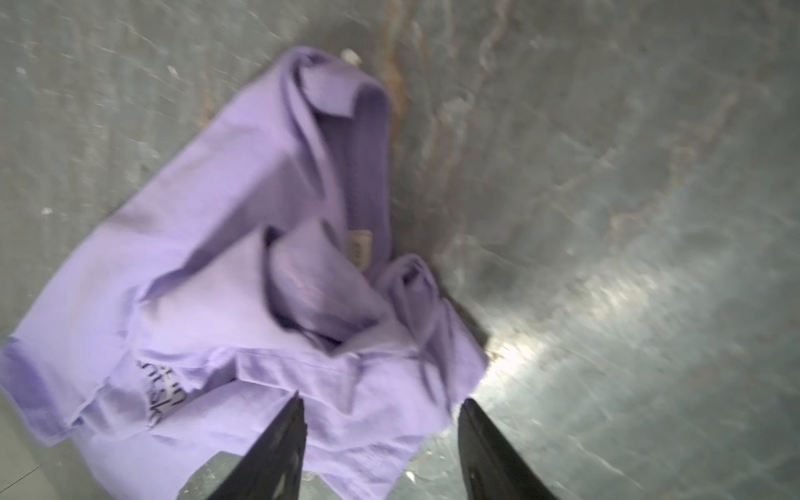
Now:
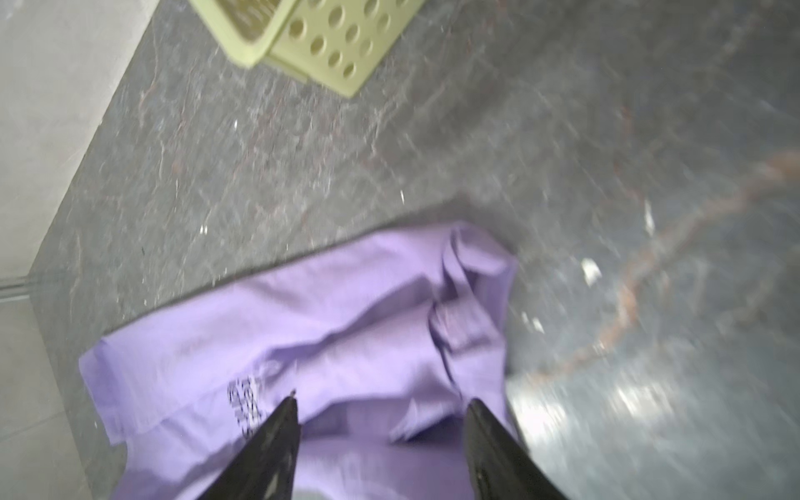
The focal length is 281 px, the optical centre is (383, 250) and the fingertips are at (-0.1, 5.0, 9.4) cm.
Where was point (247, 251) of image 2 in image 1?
[86, 213]
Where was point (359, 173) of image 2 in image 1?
[131, 65]
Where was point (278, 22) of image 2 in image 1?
out of view
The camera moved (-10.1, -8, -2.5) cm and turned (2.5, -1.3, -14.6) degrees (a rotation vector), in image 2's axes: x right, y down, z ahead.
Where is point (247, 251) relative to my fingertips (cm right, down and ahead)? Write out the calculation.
In image 1: (86, 213)
Lens distortion: small
Without the rotation = (86, 213) rotated by (-2.5, 1.3, 14.6) degrees = (119, 156)
Shift in x = 119 - 247 = -128 px
Pixels from centre = 119 - 383 = -264 px
Depth = (focal length * move right - pixels from centre * move ahead) / shift = (281 * (-10.1) - (-264) * (-2.5)) / (-128) = (-2838.1 - 660) / (-128) = -3498.1 / (-128) = 27.3 cm
Right of the camera = (x - centre x) * depth / focal length = (247 - 383) * 27.3 / 281 = -13.2 cm
Down from the camera = (y - centre y) * depth / focal length = (251 - 250) * 27.3 / 281 = 0.1 cm
Offset = (right, down, depth) - fingertips = (-13.2, 0.1, 27.3) - (-0.1, 5.0, 9.4) = (-13.1, -4.9, 17.9) cm
Is that point where the fingertips would close? no
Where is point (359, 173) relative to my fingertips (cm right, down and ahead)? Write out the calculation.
In image 1: (131, 65)
Lens distortion: small
Without the rotation = (131, 65) rotated by (-2.5, 1.3, 14.6) degrees = (200, 32)
Shift in x = 200 - 359 = -159 px
Pixels from centre = 200 - 383 = -183 px
Depth = (focal length * move right - pixels from centre * move ahead) / shift = (281 * (-10.1) - (-183) * (-2.5)) / (-159) = (-2838.1 - 457.5) / (-159) = -3295.6 / (-159) = 20.7 cm
Right of the camera ~ -1.7 cm
Down from the camera ~ -5.3 cm
Offset = (right, down, depth) - fingertips = (-1.7, -5.3, 20.7) - (-0.1, 5.0, 9.4) = (-1.6, -10.3, 11.3) cm
Is that point where the fingertips would close? no
